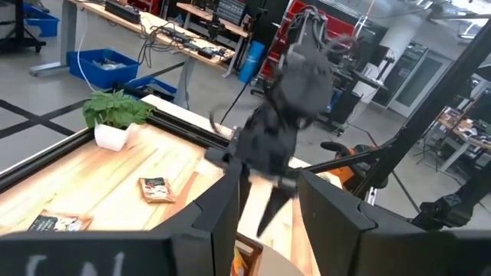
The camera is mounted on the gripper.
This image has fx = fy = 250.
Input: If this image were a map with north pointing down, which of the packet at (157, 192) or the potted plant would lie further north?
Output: the packet
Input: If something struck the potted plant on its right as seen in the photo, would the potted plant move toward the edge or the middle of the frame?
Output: the edge
